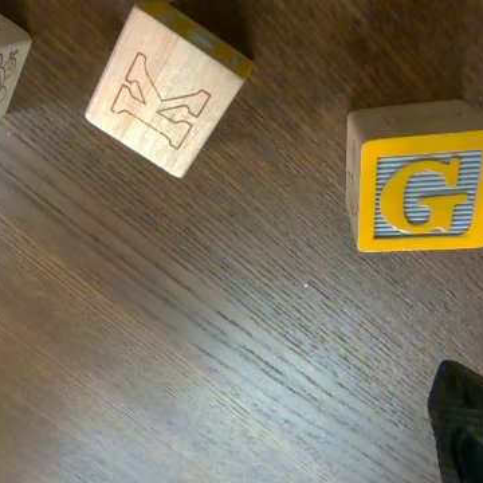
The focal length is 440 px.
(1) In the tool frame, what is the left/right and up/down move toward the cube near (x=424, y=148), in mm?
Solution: right by 56 millimetres / up by 48 millimetres
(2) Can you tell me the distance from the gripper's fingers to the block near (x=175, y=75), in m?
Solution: 0.074 metres
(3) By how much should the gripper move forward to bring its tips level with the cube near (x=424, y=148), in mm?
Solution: 29 millimetres
